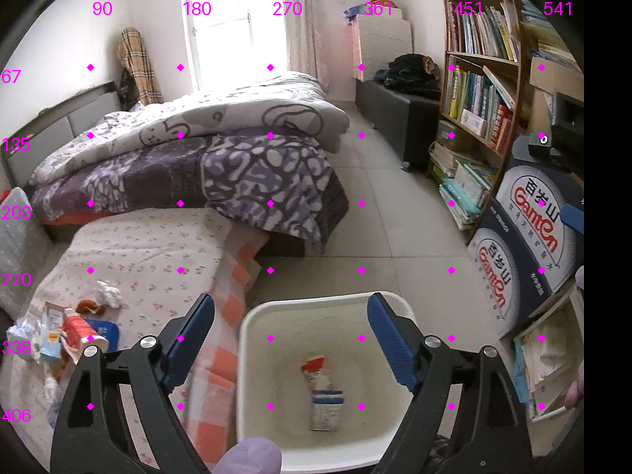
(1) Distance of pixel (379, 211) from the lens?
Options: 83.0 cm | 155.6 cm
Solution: 83.0 cm
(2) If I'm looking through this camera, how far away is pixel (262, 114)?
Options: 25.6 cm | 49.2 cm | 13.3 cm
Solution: 49.2 cm
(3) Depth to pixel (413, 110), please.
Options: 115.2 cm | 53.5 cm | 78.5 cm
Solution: 78.5 cm
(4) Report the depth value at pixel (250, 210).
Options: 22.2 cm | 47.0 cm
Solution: 47.0 cm
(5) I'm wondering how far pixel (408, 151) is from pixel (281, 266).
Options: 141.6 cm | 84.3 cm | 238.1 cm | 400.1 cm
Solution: 84.3 cm
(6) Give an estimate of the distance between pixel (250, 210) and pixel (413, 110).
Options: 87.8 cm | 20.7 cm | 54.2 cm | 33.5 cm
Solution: 87.8 cm
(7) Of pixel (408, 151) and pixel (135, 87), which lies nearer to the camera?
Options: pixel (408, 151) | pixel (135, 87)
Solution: pixel (408, 151)
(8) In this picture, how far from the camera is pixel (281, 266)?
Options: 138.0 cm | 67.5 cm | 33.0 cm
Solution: 67.5 cm
